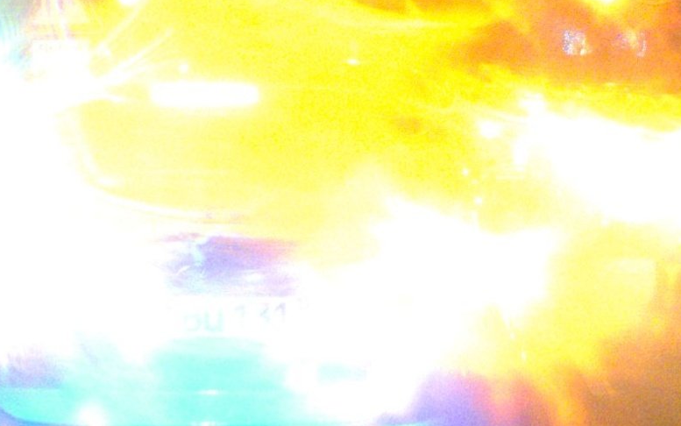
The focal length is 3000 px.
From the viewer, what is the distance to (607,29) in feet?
171

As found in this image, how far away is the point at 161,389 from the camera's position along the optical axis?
7737mm

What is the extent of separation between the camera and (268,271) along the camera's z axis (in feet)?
25.4

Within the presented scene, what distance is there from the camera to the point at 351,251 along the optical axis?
775 centimetres

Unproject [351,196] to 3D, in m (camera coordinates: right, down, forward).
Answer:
(0.03, -0.04, 7.71)

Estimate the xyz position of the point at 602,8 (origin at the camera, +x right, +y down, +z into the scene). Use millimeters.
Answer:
(4569, -3546, 52214)

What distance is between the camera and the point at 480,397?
7737 millimetres

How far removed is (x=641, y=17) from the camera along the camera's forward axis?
52.2m

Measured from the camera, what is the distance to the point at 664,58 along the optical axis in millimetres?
52168

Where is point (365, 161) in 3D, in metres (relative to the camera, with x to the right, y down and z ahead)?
(0.07, -0.13, 7.84)

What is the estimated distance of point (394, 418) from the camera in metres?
7.72

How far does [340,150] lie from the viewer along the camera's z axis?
7.77 m
